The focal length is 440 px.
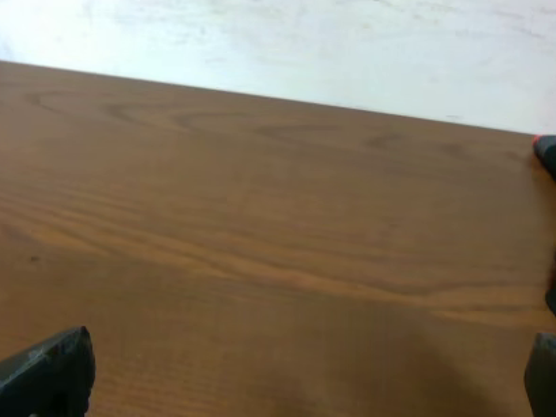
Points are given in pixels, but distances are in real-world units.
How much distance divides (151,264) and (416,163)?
30.2 cm

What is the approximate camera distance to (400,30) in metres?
0.526

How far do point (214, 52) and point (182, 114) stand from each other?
0.107 metres

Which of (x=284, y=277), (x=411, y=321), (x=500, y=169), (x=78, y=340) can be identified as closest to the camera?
(x=78, y=340)

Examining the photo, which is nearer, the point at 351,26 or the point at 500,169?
the point at 500,169

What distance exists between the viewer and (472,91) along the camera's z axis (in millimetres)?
547

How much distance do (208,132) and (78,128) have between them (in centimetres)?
14.8

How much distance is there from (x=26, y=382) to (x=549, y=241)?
0.421 m

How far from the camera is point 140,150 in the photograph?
1.597ft

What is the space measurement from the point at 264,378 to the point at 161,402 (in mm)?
60

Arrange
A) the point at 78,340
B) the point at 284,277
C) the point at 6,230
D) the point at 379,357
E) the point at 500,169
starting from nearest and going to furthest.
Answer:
the point at 78,340
the point at 379,357
the point at 284,277
the point at 6,230
the point at 500,169

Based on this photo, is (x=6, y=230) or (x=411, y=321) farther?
(x=6, y=230)

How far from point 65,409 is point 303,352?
21.2 cm

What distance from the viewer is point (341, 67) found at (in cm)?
57.0

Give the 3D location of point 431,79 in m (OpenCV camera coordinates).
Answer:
(0.197, -0.166, 0.550)

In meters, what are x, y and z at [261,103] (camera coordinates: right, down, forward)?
(-0.021, -0.141, 0.598)

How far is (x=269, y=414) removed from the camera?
0.250 meters

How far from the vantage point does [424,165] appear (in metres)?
0.482

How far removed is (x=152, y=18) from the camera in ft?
1.947

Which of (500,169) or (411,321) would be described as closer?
(411,321)

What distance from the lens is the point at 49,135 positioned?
507mm

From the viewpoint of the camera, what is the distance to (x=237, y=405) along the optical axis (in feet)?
0.835

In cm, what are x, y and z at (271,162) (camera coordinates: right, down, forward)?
(-0.6, -5.0, 47.6)
